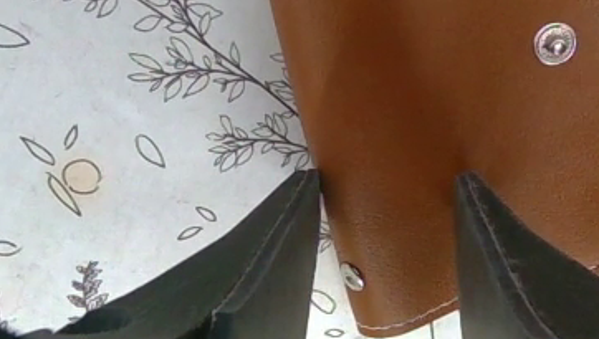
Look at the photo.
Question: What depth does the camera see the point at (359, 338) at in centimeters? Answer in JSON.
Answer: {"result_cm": 17.2}

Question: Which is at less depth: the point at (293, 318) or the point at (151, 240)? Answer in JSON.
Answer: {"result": "point at (293, 318)"}

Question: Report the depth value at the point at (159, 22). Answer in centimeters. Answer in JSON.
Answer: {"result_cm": 14.2}

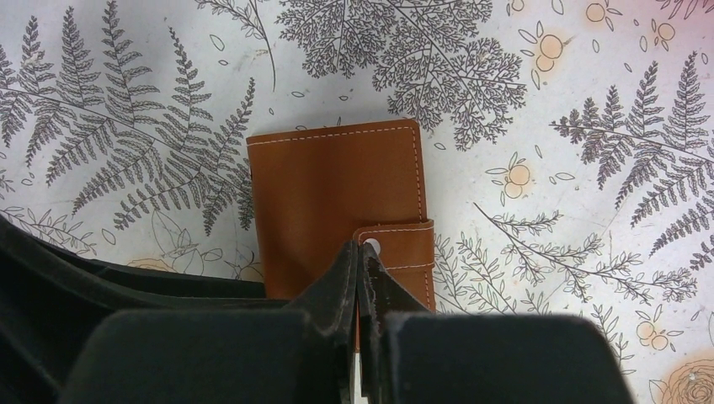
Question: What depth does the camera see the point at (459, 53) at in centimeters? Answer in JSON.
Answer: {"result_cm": 16.6}

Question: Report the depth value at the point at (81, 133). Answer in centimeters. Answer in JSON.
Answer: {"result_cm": 17.3}

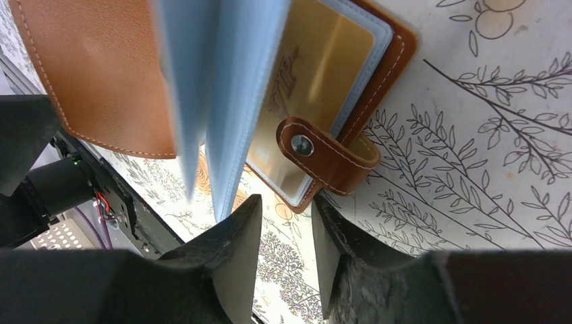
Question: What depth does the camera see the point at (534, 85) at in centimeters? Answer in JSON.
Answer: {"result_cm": 8.0}

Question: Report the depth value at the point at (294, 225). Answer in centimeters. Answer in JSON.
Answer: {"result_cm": 17.2}

